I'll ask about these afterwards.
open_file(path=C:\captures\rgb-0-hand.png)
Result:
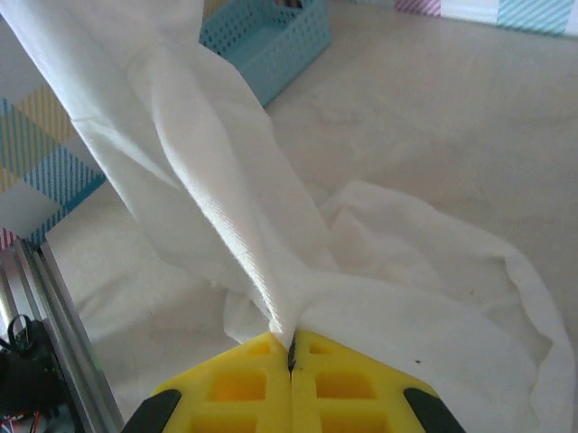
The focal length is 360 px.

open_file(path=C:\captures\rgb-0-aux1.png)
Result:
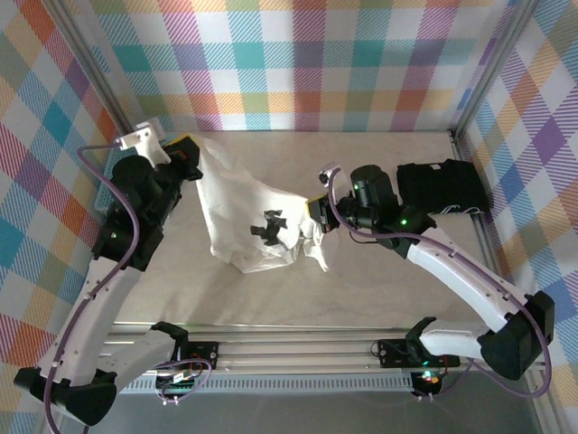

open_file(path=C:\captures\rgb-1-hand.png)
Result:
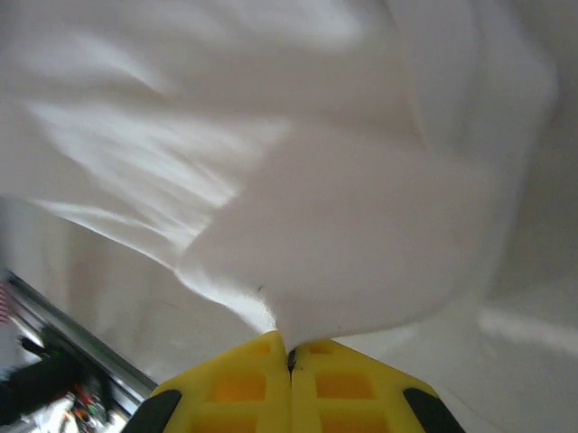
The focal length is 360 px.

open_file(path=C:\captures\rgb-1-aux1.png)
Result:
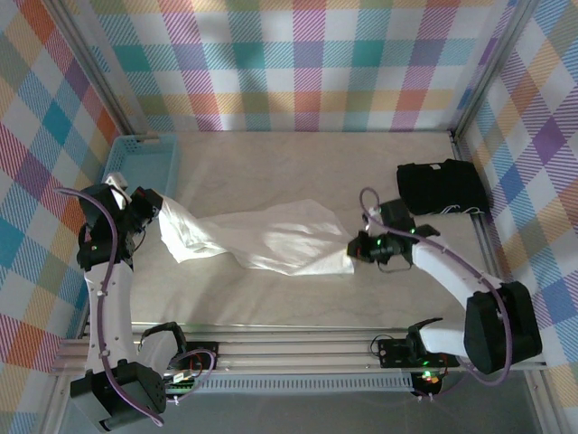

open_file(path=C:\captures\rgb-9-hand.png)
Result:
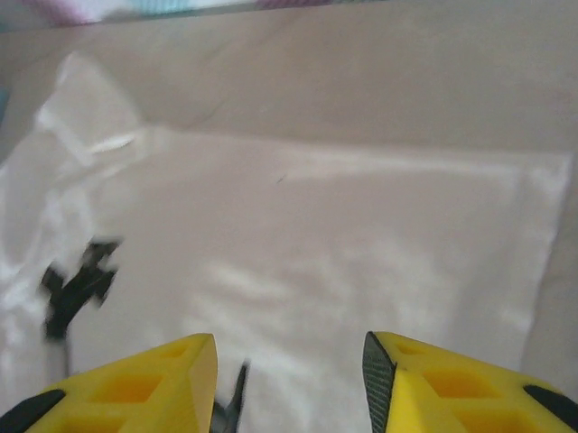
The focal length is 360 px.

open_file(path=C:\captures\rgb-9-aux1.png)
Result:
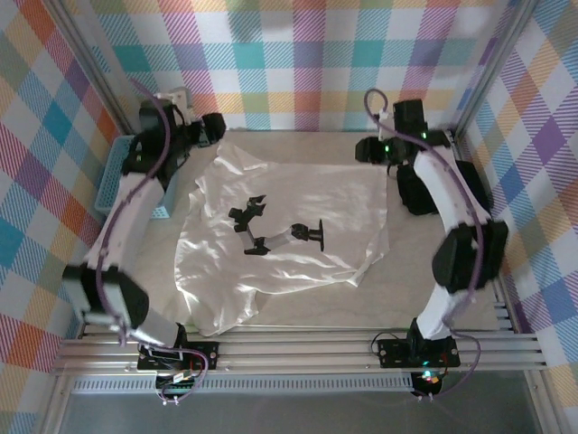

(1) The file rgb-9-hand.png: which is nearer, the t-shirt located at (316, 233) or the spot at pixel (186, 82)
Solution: t-shirt located at (316, 233)
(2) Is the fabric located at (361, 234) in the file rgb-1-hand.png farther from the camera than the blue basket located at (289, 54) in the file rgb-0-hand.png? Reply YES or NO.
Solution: NO
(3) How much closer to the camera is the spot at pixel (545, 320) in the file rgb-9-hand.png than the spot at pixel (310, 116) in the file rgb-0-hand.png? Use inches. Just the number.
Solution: 11.3
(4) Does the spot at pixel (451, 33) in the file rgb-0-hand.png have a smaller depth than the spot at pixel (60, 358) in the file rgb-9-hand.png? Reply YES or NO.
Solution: NO
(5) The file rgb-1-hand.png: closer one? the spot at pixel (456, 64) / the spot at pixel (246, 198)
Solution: spot at pixel (456, 64)
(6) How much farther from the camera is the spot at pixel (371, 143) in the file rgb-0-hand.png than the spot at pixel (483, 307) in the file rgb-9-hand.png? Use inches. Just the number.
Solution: 7.9
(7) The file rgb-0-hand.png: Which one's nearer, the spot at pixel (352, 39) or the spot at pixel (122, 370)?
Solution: spot at pixel (122, 370)
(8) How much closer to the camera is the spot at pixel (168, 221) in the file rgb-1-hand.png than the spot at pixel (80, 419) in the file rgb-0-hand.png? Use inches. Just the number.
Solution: 7.1
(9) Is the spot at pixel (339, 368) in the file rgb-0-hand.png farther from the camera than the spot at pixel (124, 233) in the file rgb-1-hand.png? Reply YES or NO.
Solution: NO
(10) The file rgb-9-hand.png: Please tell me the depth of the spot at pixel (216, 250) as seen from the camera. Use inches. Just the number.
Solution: 14.1
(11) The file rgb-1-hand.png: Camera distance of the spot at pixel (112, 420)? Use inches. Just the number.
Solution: 16.7
